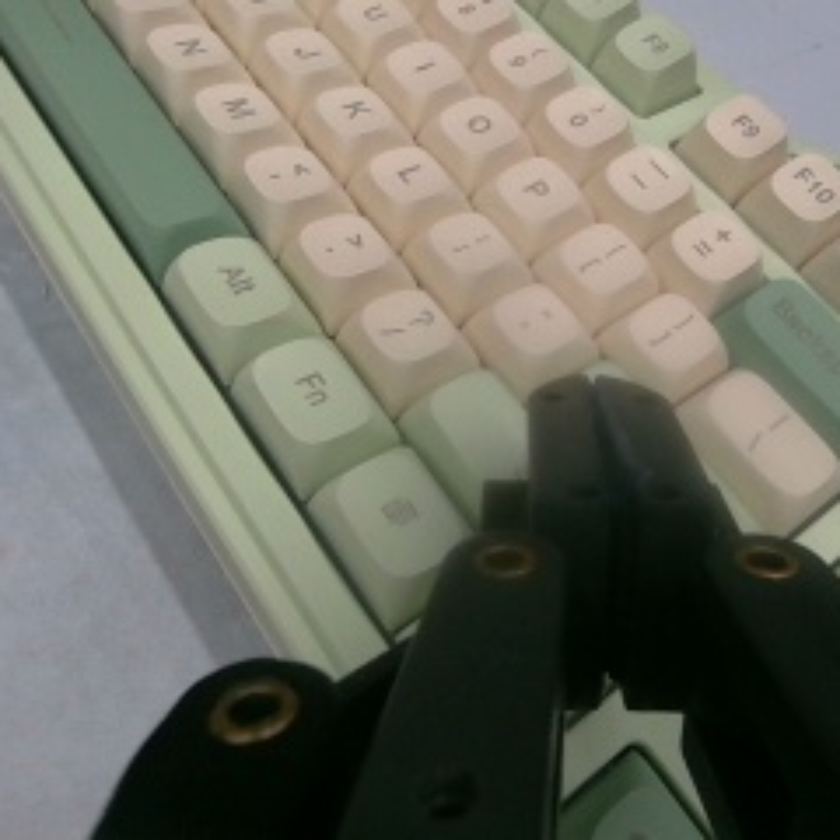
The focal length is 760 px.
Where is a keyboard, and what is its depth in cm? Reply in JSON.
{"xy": [386, 208], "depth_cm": 13.5}
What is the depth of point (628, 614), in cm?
7.7
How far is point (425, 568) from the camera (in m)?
0.102
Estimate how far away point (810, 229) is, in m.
0.145
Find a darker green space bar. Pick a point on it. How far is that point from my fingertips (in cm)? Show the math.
Where the fingertips would meet: at (590, 464), depth ≈ 11.2 cm
Darker green space bar: at (152, 187), depth ≈ 12.7 cm
Ahead = object depth − fingertip depth = 12.7 − 11.2 = 1.5 cm
Right of the fingertips ≈ -7.2 cm
Down from the fingertips ≈ -4.6 cm
Distance = √(ahead² + right² + down²) = √(1.5² + (-7.2)² + (-4.6)²) = 8.7 cm
